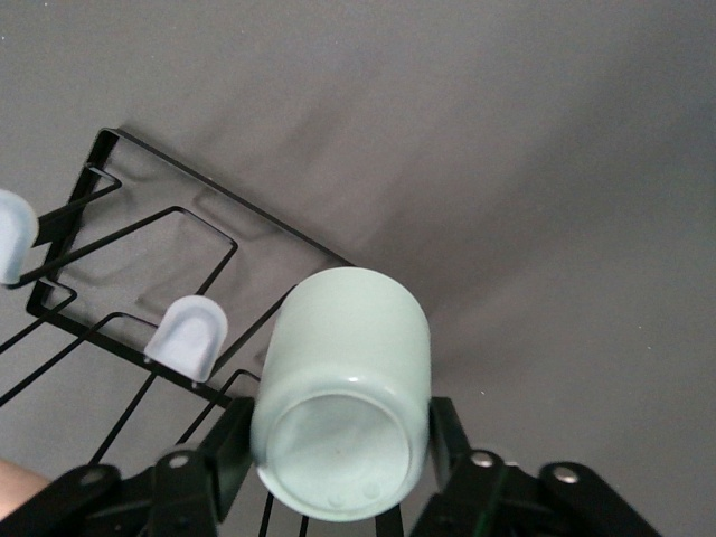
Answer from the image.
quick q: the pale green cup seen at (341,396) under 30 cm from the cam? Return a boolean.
True
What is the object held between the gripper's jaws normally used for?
Holding drinks
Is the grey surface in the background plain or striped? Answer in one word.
Plain
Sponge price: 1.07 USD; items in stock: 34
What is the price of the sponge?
1.07 USD
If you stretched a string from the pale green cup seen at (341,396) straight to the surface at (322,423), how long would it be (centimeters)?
1.1 cm
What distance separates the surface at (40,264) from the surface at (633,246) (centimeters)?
38.8 cm
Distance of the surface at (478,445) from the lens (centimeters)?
32.7 cm
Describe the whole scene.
A black gripper holds a pale green cup with its base facing the camera. Behind it, a black wire rack with white plastic tips sits on a plain grey surface. A bit of skin shows at the lower left edge.
